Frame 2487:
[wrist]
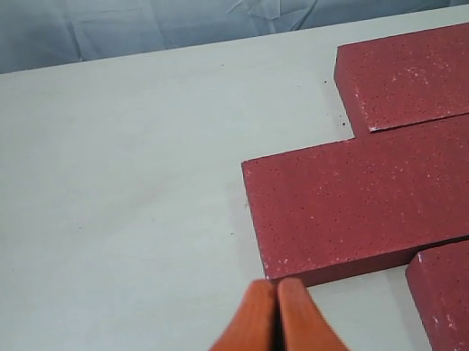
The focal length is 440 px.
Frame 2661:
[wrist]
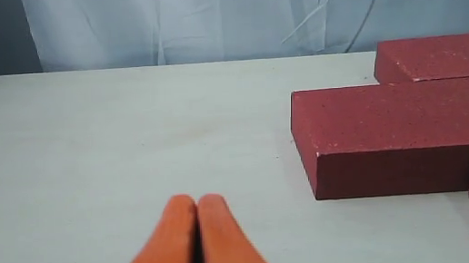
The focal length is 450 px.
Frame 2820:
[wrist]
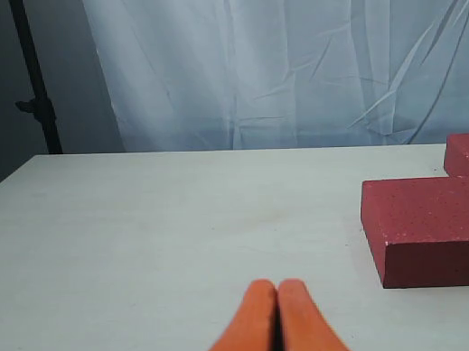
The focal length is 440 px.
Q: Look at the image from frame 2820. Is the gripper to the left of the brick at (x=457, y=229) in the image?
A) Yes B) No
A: A
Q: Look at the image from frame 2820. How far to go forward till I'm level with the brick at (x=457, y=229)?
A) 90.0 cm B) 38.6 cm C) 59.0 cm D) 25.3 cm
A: D
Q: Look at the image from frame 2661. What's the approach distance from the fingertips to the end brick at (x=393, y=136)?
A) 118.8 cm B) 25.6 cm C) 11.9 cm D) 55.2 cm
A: B
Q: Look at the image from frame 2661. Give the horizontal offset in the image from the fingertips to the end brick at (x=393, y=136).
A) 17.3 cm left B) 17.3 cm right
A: B
